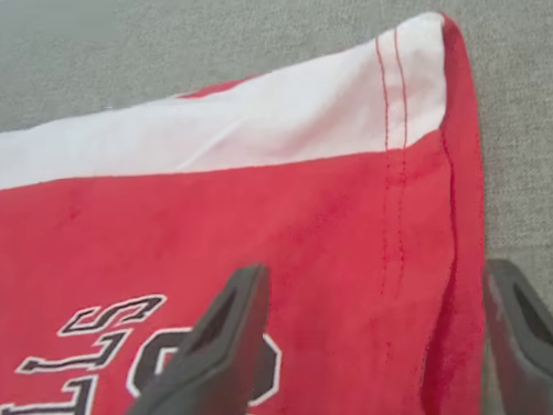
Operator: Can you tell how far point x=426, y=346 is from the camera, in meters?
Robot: 0.121 meters
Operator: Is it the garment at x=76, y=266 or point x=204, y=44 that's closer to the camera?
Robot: the garment at x=76, y=266
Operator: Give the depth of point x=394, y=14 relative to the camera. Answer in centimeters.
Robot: 20.7 centimeters
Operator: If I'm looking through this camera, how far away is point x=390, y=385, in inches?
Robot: 4.6 inches
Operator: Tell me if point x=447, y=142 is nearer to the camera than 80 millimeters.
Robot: no
